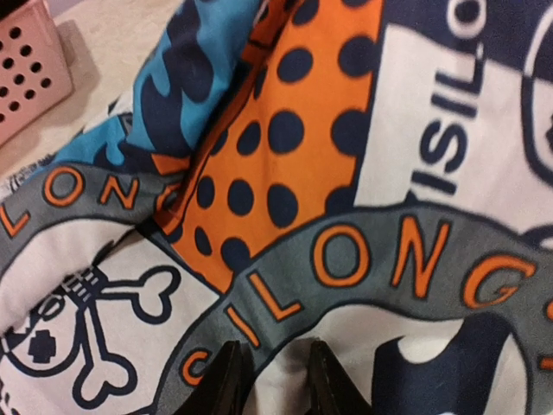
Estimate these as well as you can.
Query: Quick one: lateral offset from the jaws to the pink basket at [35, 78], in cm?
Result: 16.7 cm left
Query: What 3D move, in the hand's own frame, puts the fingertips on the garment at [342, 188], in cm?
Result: 1.6 cm right / 6.1 cm up / 0.3 cm forward
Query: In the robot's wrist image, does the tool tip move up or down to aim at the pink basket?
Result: Up
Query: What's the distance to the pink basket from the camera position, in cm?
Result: 14.5 cm
